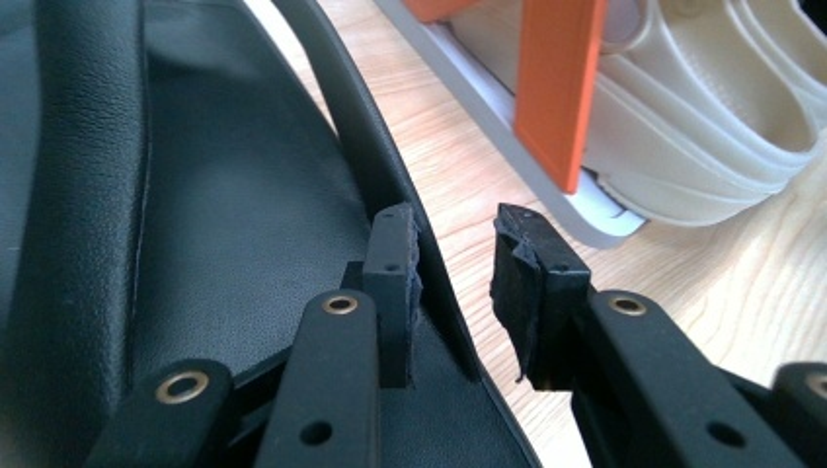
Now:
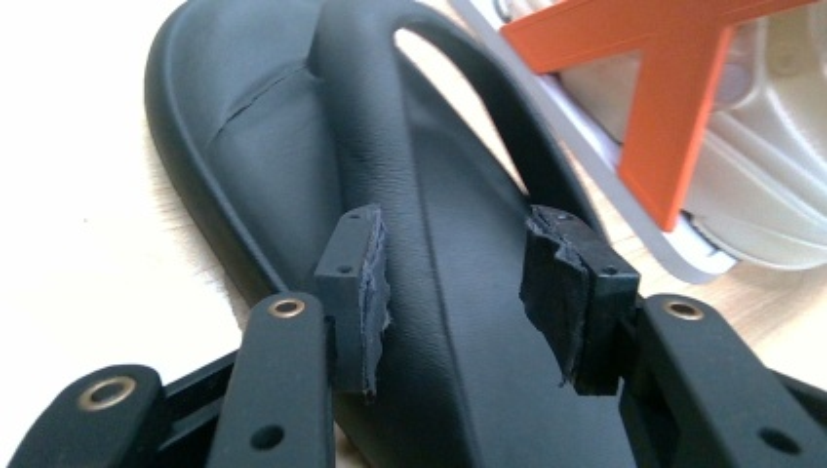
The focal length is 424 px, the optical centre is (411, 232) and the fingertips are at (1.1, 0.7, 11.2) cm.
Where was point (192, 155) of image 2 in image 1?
out of view
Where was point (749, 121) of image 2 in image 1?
[645, 63]
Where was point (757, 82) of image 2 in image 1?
[649, 16]
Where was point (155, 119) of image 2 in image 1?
out of view
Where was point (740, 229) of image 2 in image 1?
[646, 186]
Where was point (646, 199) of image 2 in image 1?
[544, 158]
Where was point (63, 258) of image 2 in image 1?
out of view
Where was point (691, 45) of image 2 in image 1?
out of view
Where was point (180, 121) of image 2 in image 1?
out of view
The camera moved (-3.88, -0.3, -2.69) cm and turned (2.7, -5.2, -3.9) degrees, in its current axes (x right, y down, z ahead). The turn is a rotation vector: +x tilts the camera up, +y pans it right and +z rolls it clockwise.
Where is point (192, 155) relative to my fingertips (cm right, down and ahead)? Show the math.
Same point in image 1: out of view, so can't triangulate
Estimated depth ≈ 12.8 cm
Right of the camera = (x - centre x) * depth / focal length = (192 - 411) * 12.8 / 424 = -6.6 cm
Down from the camera = (y - centre y) * depth / focal length = (155 - 232) * 12.8 / 424 = -2.3 cm
Offset = (right, down, depth) - fingertips = (-6.6, -2.3, 12.8) - (1.1, 0.7, 11.2) = (-7.7, -3.0, 1.6) cm
If I closed now, would that point be between the fingertips? no
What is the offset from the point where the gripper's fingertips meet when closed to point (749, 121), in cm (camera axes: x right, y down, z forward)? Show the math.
Same point in image 1: (645, 63)
Lens distortion: small
Corrected for the turn = (645, 63) rotated by (-2.7, 5.2, 3.9) degrees = (704, 95)
Shift in x = 704 - 749 = -45 px
Pixels from centre = 704 - 411 = 293 px
Depth = (focal length * move right - pixels from centre * move ahead) / shift = (424 * (-3.88) - 293 * (-2.69)) / (-45) = (-1645.12 - (-788.17)) / (-45) = -856.95 / (-45) = 19.0 cm
Right of the camera ≈ 15.3 cm
Down from the camera ≈ -5.0 cm
Offset = (right, down, depth) - fingertips = (15.3, -5.0, 19.0) - (1.1, 0.7, 11.2) = (14.2, -5.7, 7.8) cm
If I closed now, would that point be between the fingertips? no
